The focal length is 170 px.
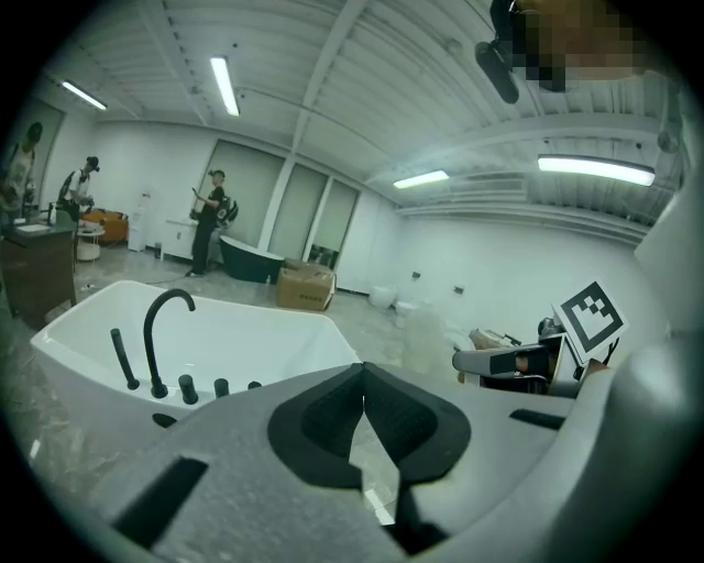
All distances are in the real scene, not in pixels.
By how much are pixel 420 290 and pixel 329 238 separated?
2.380 m

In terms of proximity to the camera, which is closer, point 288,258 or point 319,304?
point 319,304

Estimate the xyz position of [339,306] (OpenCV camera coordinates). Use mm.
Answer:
(-325, 439, 3046)

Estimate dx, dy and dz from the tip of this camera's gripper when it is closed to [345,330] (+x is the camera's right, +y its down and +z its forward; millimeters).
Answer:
(-159, 608, 2127)

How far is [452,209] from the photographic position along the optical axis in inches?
109.49

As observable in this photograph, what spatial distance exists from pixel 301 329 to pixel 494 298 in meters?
2.823

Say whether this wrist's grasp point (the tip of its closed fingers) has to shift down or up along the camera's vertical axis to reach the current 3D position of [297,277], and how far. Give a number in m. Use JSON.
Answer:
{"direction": "up", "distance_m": 0.125}

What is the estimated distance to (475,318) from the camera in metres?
2.425

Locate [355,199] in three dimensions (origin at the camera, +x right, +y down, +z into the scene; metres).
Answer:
(-0.026, -2.006, 3.755)

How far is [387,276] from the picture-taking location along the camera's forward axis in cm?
447.7

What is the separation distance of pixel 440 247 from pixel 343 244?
2.168 meters

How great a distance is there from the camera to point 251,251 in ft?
8.348

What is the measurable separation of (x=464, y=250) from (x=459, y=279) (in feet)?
1.903

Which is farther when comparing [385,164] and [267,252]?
[267,252]

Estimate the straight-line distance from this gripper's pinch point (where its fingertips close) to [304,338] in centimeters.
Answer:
109.8

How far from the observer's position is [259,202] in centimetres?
288.5

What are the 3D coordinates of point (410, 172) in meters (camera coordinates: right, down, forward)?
(0.945, -1.945, 2.528)

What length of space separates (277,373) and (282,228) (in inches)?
119.84

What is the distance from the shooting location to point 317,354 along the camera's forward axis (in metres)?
1.041

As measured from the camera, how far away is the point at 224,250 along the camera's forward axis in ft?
7.753

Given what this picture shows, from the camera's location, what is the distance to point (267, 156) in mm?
2684

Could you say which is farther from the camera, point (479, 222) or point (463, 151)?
point (479, 222)

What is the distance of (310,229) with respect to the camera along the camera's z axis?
347.7 centimetres

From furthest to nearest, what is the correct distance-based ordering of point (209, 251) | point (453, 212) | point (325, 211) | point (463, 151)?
point (325, 211) → point (453, 212) → point (209, 251) → point (463, 151)

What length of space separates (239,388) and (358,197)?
13.344ft

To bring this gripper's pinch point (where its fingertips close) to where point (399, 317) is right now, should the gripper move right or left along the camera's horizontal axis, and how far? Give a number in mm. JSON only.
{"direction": "right", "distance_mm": 769}

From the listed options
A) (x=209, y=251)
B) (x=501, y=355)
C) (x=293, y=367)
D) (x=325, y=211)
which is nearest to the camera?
(x=501, y=355)
